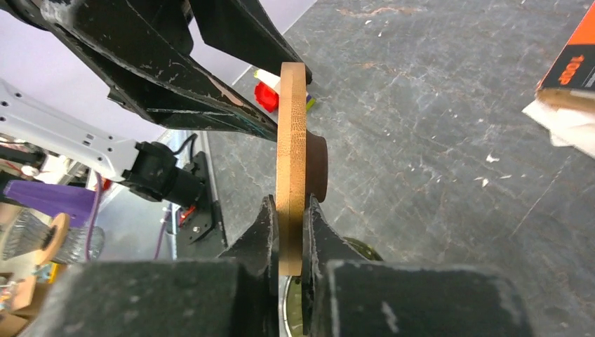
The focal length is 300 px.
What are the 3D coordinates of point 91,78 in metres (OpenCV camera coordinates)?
(-0.457, -0.204, 0.672)

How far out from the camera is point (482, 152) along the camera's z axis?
300 millimetres

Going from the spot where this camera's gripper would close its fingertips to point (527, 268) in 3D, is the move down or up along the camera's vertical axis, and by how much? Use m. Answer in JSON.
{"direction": "down", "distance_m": 0.063}

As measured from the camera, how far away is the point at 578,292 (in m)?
0.22

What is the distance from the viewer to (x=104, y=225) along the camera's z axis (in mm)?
803

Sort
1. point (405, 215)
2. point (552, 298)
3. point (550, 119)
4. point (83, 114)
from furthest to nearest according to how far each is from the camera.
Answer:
point (83, 114) → point (405, 215) → point (550, 119) → point (552, 298)

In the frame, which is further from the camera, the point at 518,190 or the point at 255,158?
the point at 255,158

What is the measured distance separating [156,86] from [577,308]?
0.32m

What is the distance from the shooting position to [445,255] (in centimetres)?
28.2

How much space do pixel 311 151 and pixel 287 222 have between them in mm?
48

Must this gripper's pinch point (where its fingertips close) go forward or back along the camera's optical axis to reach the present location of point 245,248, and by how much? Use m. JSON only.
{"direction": "back", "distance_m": 0.065}

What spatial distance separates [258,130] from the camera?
0.588 feet

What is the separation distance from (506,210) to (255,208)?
0.32m

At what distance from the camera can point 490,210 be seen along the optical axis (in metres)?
0.28

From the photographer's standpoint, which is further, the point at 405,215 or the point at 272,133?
the point at 405,215

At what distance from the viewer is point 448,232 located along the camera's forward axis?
0.29 metres

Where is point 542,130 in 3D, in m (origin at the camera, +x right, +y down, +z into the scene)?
(0.227, -0.035, 0.276)

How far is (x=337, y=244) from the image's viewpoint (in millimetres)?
88

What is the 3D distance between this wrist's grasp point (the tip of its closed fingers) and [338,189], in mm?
247

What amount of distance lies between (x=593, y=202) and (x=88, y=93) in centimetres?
86.7

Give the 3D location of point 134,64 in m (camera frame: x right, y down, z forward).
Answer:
(-0.063, -0.041, 0.118)

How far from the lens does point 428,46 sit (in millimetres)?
396

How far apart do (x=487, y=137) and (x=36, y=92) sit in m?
0.84

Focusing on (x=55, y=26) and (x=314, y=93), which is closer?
(x=55, y=26)

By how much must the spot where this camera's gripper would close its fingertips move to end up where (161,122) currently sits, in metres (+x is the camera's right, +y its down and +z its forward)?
(-0.079, -0.045, 0.031)

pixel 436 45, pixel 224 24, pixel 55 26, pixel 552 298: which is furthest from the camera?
pixel 436 45

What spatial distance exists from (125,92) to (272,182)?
1.089 ft
